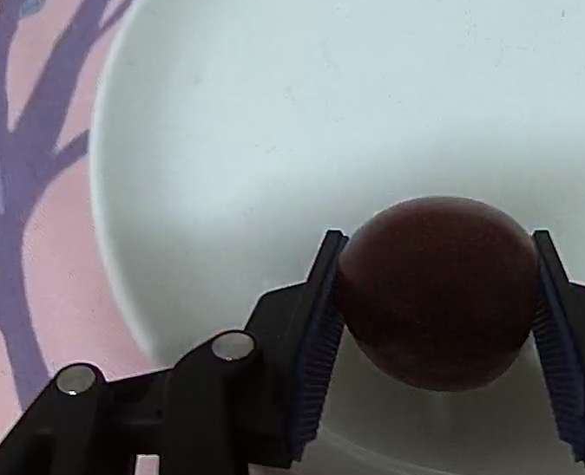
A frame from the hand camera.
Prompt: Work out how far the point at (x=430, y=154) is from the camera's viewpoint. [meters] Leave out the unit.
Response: 0.158

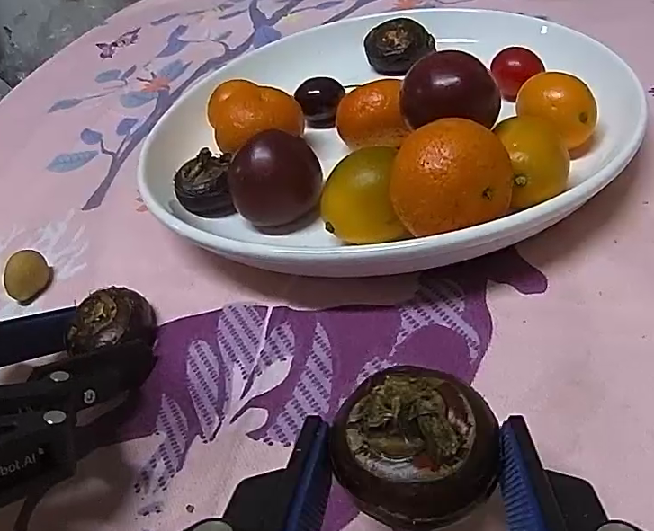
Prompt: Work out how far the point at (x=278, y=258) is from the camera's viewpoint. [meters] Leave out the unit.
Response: 0.187

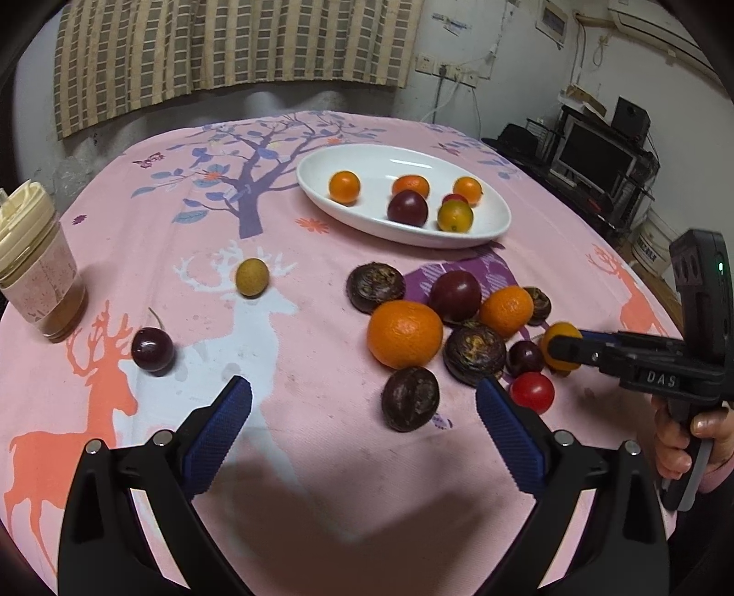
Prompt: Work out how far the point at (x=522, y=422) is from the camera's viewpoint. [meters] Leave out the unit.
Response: 0.074

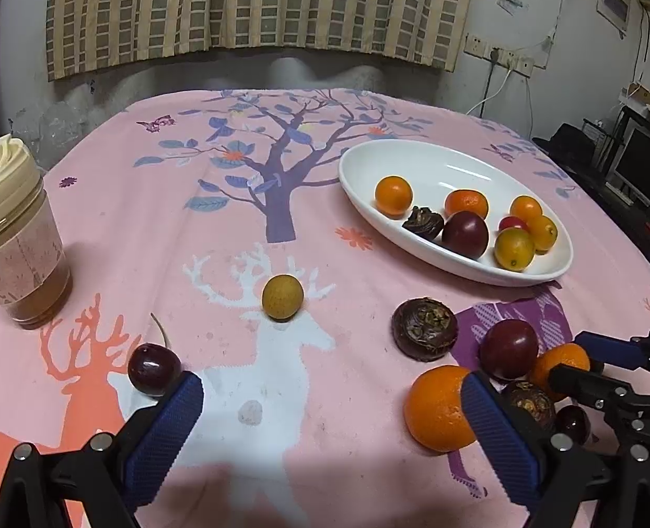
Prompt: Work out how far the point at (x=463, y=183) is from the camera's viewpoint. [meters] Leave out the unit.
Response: 0.370

